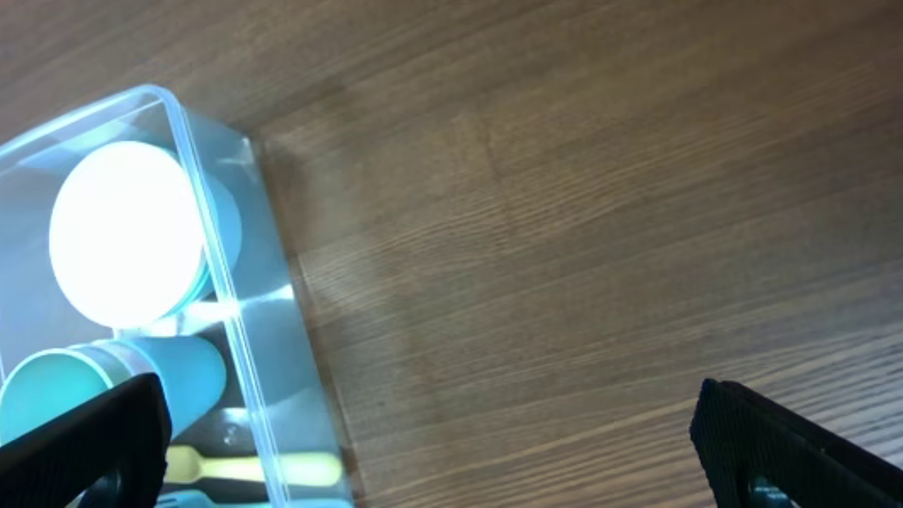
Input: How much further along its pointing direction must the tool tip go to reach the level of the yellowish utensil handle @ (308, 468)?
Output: 6.5 in along the approach axis.
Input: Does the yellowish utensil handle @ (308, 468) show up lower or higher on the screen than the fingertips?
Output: The yellowish utensil handle @ (308, 468) is lower in the photo.
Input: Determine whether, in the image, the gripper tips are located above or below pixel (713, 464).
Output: The gripper tips appear above pixel (713, 464) in the image.
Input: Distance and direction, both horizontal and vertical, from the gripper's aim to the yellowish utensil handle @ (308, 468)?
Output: 3.3 in left and 8.5 in down, roughly.
